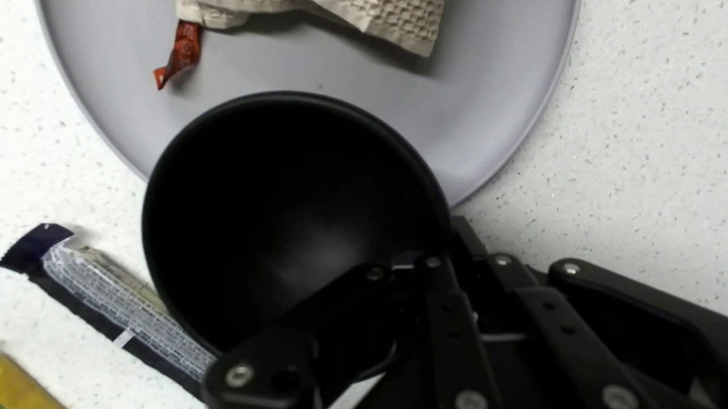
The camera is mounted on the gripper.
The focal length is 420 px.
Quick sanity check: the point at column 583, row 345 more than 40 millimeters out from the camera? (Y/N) Y
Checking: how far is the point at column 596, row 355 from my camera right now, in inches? 3.2 inches
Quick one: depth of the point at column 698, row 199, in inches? 10.1 inches
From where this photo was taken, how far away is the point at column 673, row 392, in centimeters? 8.4 centimeters
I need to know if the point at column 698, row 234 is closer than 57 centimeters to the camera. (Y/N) Y
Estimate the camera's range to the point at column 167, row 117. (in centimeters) 23.0 centimeters
